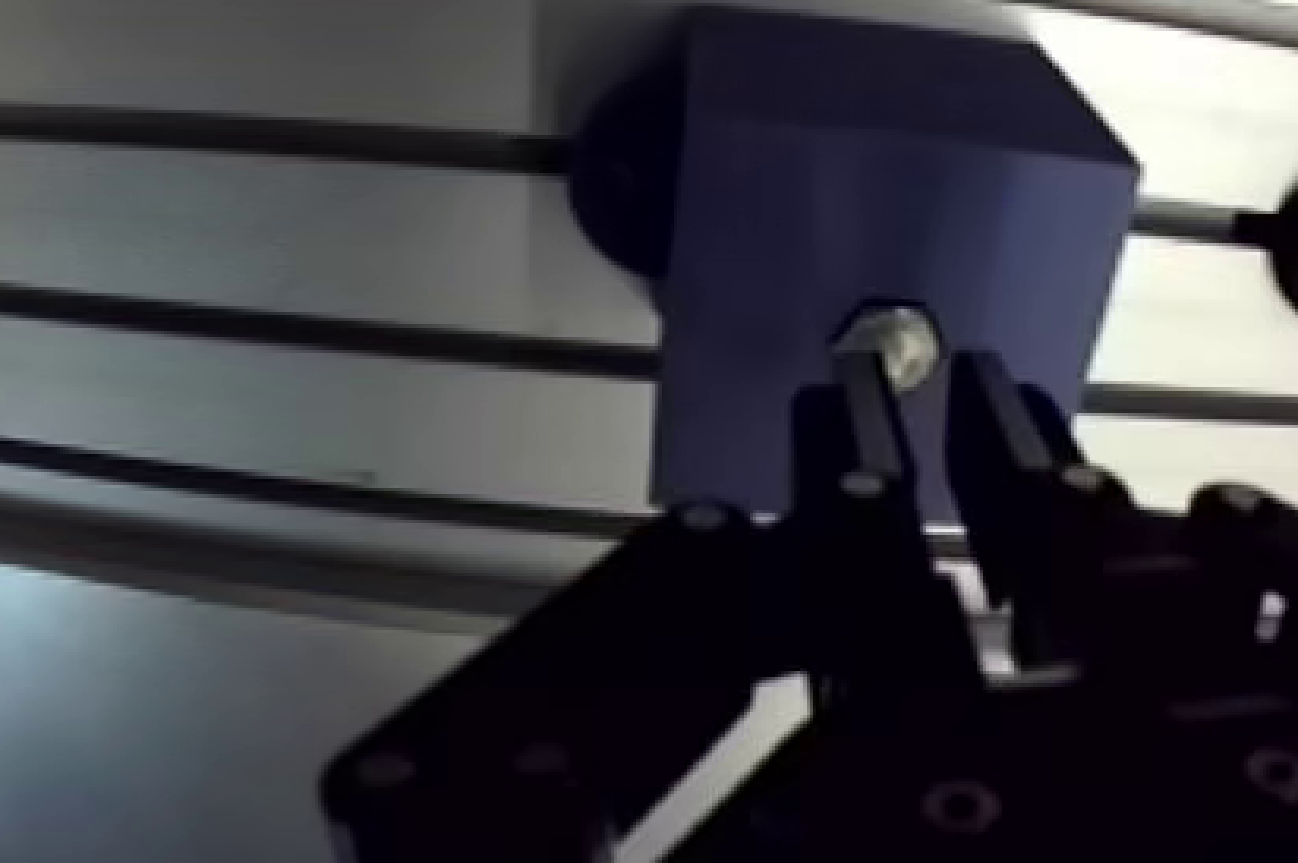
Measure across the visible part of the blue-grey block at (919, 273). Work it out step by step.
Real size ≈ 7.4 cm
Opposite edges: (671, 254), (1111, 289)
Apparent size = √((1111 - 671)² + (289 - 254)²) = 441 px
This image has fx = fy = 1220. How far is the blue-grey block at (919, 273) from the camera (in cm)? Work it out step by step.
Distance from the camera = focal length · real size / apparent size = 1220 · 7.4 / 441 = 20.5 cm
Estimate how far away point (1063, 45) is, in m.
0.247
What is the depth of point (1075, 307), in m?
0.197
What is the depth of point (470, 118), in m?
0.255
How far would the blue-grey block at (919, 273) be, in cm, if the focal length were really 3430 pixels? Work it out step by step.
Distance from the camera = focal length · real size / apparent size = 3430 · 7.4 / 441 = 57.6 cm
